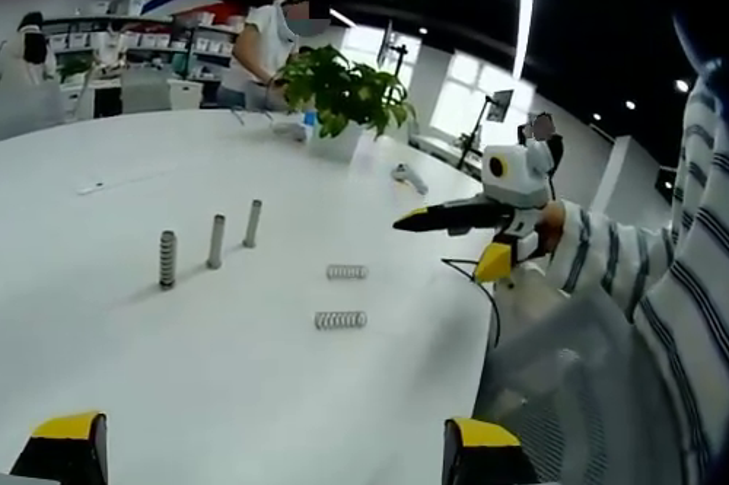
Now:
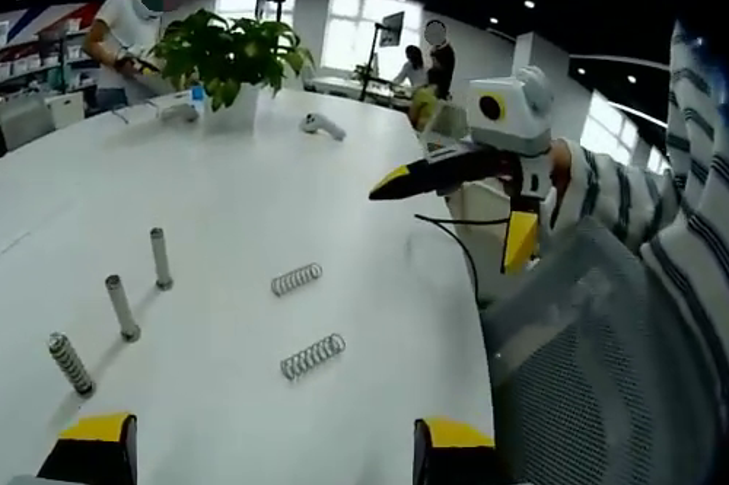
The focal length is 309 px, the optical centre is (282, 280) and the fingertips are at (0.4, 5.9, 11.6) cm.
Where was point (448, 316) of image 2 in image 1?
[453, 335]
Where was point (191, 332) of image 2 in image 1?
[258, 279]
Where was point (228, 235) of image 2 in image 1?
[306, 230]
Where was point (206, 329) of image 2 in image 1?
[269, 281]
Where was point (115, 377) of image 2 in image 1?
[192, 289]
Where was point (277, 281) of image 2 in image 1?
[332, 268]
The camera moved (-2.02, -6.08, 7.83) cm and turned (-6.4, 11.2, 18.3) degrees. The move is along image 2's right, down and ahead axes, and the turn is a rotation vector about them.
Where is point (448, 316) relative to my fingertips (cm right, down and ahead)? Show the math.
In image 1: (453, 335)
Lens distortion: too large to triangulate
Depth ≈ 28.0 cm
Right of the camera ≈ 16.8 cm
Down from the camera ≈ 3.7 cm
From the fingertips = (right, down, depth) - fingertips = (16.8, 3.7, 28.0) - (0.4, 5.9, 11.6) = (16.4, -2.2, 16.4) cm
Would closing now pinch that exact spot? no
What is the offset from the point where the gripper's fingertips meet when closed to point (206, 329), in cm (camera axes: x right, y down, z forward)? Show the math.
In image 1: (269, 281)
Lens distortion: small
With the camera's turn undone = (269, 281) rotated by (6.4, -11.2, -18.3) degrees = (203, 260)
Shift in y = 260 - 329 = -69 px
Pixels from centre = 260 - 280 = -20 px
Depth = (focal length * move down - pixels from centre * move ahead) / shift = (309 * (-6.08) - (-20) * 7.83) / (-69) = (-1878.72 - (-156.6)) / (-69) = -1722.12 / (-69) = 25.0 cm
Right of the camera ≈ -6.3 cm
Down from the camera ≈ 4.1 cm
From the fingertips = (right, down, depth) - fingertips = (-6.3, 4.1, 25.0) - (0.4, 5.9, 11.6) = (-6.7, -1.8, 13.4) cm
Would closing now pinch that exact spot? no
